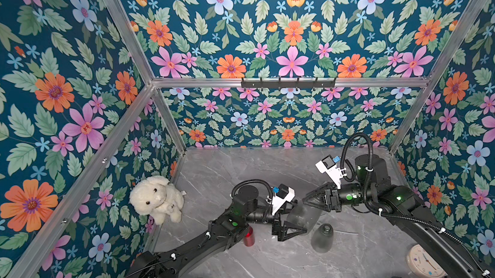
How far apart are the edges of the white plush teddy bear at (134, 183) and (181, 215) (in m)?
0.22
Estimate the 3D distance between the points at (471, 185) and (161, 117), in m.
1.32
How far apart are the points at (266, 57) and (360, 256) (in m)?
0.87
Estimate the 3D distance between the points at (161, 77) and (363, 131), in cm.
101.2
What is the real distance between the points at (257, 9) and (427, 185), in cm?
100.6
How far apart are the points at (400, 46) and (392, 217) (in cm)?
71.5
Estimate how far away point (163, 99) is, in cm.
102.4
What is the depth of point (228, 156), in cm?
118.7
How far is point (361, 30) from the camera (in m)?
0.81
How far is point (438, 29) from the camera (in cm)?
80.6
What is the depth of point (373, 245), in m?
0.89
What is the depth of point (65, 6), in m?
0.59
